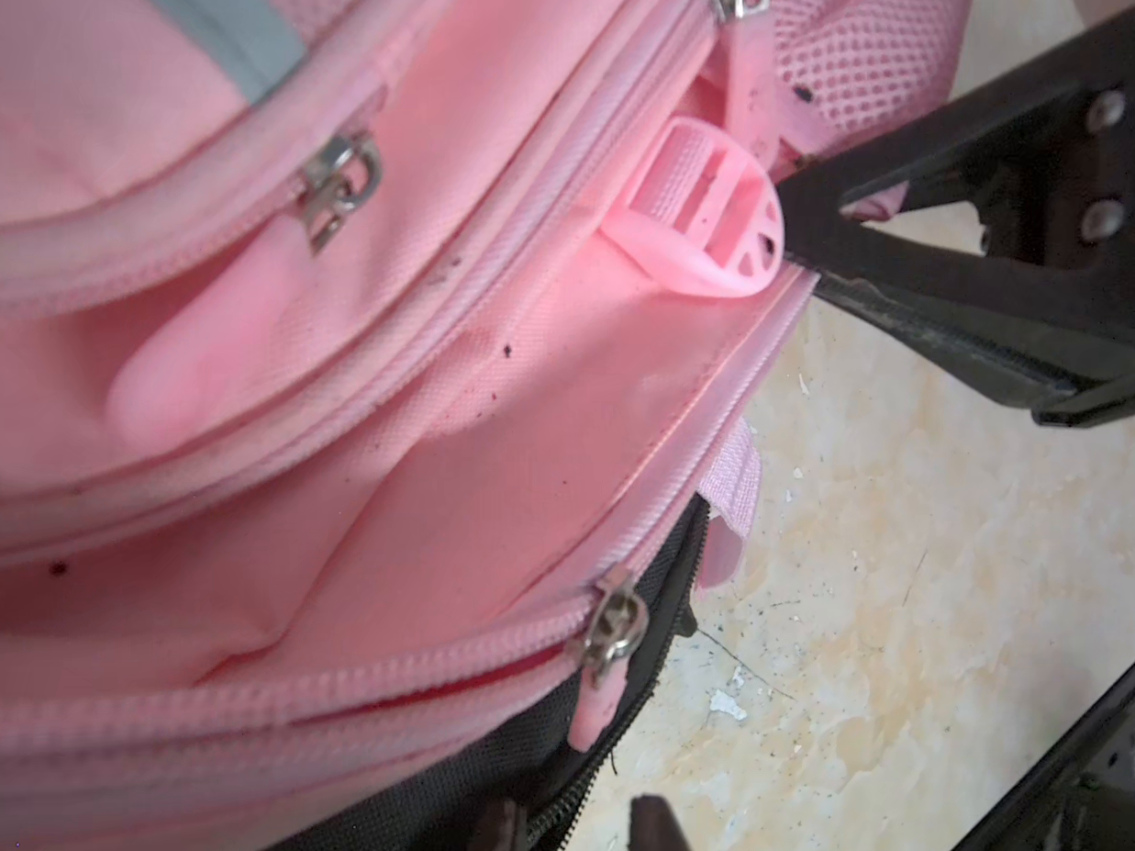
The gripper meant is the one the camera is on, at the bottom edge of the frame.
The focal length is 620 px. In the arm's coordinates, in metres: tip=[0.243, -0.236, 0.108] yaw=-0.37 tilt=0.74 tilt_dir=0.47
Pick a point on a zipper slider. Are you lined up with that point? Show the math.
Zipper slider: pixel (610, 626)
Spot straight below the gripper: (393, 699)
Error right in the image: about 0.009 m
Error up in the image: about 0.030 m
Image right, in the arm's axes = (cos(yaw), sin(yaw)) = (cos(-0.37), sin(-0.37)) = (0.932, -0.362)
Image up, in the arm's axes = (-sin(yaw), cos(yaw)) = (0.362, 0.932)
Move = error right * image right + error up * image up = 0.009 * (0.932, -0.362) + 0.030 * (0.362, 0.932) = (0.019, 0.025) m
New position = tip + move = (0.243, -0.236) + (0.019, 0.025) = (0.262, -0.211) m
Length of the move = sqrt(0.019^2 + 0.025^2) = 0.031 m
Lined up (within 0.02 m)? 0.031 >= 0.02, so no
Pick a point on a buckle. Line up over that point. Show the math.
Buckle: pixel (706, 211)
Spot straight below the gripper: (393, 699)
Error right in the image: about 0.039 m
Error up in the image: about 0.106 m
Image right, in the arm's axes = (cos(yaw), sin(yaw)) = (cos(-0.37), sin(-0.37)) = (0.932, -0.362)
Image up, in the arm's axes = (-sin(yaw), cos(yaw)) = (0.362, 0.932)
Move = error right * image right + error up * image up = 0.039 * (0.932, -0.362) + 0.106 * (0.362, 0.932) = (0.075, 0.085) m
New position = tip + move = (0.243, -0.236) + (0.075, 0.085) = (0.318, -0.151) m
Length of the move = sqrt(0.075^2 + 0.085^2) = 0.113 m
Lined up already (within 0.02 m)? 0.113 >= 0.02, so no
